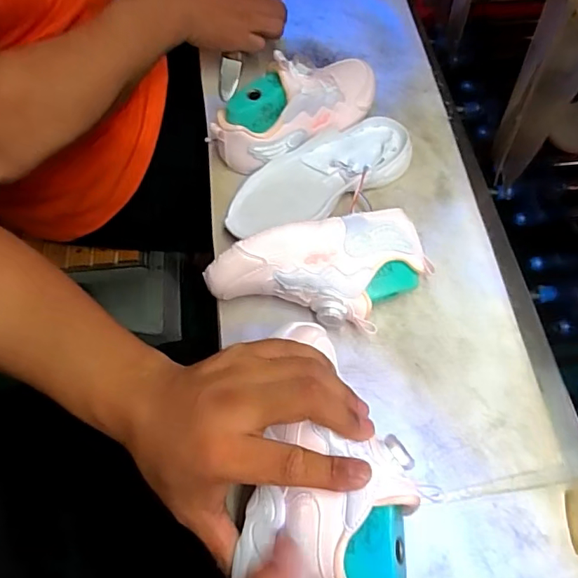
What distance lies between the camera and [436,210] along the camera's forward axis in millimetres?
499

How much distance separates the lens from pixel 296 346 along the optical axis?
33.0 centimetres

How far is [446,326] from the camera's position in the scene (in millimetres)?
439

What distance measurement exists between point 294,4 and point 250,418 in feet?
2.00

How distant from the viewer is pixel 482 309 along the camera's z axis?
447 mm

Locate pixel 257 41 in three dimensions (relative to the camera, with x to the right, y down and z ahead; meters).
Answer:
(-0.033, -0.280, 0.549)

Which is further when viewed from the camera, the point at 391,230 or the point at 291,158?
the point at 291,158

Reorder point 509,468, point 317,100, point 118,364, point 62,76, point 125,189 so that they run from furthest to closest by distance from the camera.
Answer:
point 125,189 → point 317,100 → point 62,76 → point 509,468 → point 118,364

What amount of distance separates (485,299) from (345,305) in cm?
14.5

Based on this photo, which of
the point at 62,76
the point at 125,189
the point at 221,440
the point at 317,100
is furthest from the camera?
the point at 125,189

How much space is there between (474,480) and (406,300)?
0.16 m

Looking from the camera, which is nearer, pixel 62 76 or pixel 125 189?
pixel 62 76

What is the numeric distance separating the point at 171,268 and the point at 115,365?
34.06 inches

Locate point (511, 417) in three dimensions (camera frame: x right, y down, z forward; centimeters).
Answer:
(18.6, 10.6, 40.1)

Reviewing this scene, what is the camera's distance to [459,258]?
471 mm

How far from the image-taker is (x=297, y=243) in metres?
0.40

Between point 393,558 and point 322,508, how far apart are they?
48 millimetres

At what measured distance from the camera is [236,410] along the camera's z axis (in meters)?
0.30

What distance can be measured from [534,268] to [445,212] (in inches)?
4.93

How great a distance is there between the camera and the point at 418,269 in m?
0.42

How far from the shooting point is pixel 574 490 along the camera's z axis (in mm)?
368

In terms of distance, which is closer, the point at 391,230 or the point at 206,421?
the point at 206,421

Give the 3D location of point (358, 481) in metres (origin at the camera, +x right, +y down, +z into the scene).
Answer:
(0.041, 0.110, 0.285)
